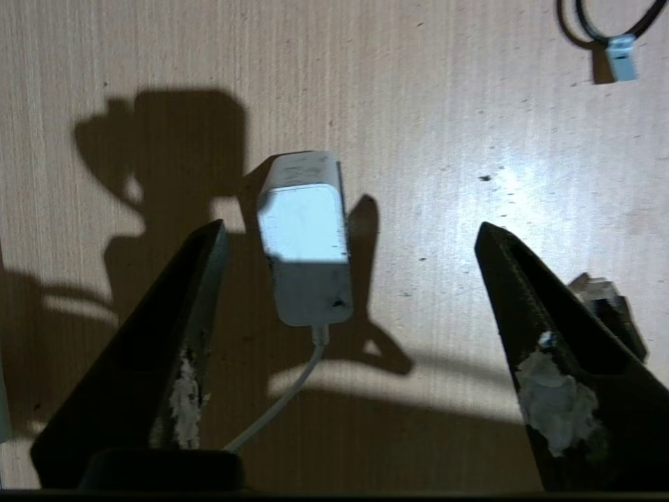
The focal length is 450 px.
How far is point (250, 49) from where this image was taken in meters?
0.20

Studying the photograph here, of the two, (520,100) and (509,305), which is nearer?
(509,305)

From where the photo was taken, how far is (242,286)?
0.682 ft

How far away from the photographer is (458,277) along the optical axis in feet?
0.67

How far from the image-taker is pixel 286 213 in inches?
5.92

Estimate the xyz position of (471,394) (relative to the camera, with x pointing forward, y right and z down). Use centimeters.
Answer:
(21.4, 6.3, 6.7)

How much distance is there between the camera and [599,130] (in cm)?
19.4

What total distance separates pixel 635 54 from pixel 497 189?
7.5 centimetres

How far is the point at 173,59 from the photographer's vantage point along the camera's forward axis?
0.20 meters

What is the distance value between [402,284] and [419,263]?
0.040 ft

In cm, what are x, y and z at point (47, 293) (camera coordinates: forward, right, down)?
(21.4, -14.0, 2.1)

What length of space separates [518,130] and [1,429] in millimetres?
276

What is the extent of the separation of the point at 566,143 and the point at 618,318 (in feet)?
0.25

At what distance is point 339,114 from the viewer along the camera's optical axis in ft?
0.65

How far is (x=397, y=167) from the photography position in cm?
19.9

